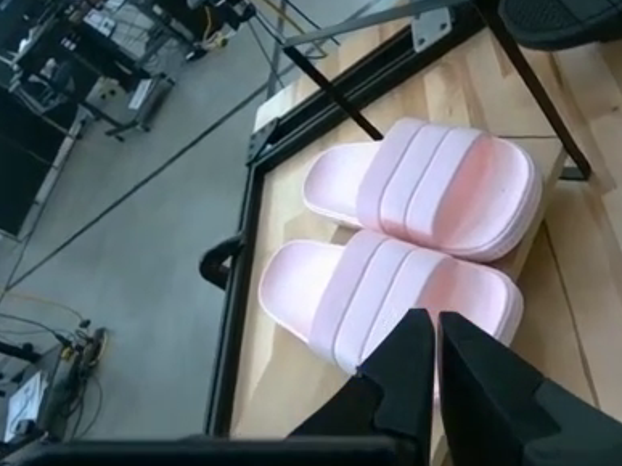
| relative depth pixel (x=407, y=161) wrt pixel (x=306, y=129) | -32cm. |
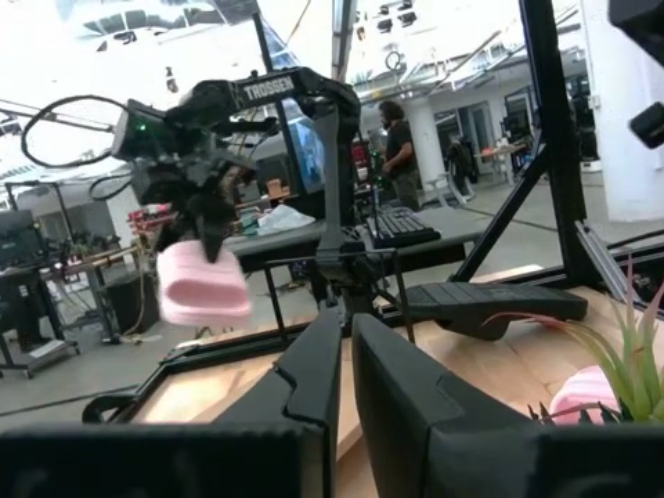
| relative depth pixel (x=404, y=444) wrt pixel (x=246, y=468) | 3cm. |
